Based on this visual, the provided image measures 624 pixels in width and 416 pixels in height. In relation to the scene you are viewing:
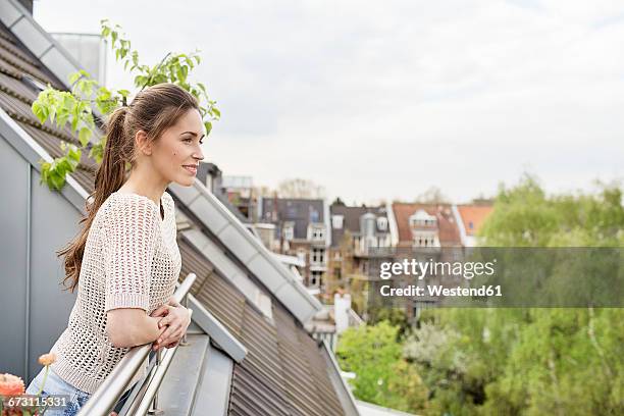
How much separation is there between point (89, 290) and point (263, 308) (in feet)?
10.6

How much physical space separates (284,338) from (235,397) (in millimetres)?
2043

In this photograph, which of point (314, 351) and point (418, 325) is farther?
point (418, 325)

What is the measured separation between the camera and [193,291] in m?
3.11

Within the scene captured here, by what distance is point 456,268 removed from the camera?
73.9 ft

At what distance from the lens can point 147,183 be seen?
137 cm

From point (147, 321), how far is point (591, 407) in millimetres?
17244

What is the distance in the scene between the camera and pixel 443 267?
81.3ft

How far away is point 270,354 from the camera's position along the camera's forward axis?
343cm

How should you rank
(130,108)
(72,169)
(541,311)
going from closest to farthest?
(130,108) → (72,169) → (541,311)

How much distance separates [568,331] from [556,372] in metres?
1.07

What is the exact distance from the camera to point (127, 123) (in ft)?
4.62

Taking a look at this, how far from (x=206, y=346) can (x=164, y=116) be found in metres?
1.32

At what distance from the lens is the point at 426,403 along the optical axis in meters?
20.4

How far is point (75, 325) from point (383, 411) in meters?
9.24

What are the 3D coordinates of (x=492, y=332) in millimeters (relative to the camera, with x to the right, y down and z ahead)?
(4703, 3246, 18531)

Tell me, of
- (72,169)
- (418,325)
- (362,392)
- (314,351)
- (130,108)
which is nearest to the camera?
(130,108)

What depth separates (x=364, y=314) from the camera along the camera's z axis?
26672mm

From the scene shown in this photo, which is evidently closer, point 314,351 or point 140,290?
point 140,290

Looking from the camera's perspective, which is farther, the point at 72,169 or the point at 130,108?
the point at 72,169

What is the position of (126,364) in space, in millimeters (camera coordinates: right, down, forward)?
(-271, 229, 1045)

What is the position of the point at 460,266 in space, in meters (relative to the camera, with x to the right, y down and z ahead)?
(4.55, 1.80, 21.88)

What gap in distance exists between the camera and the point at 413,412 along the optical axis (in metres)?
20.6
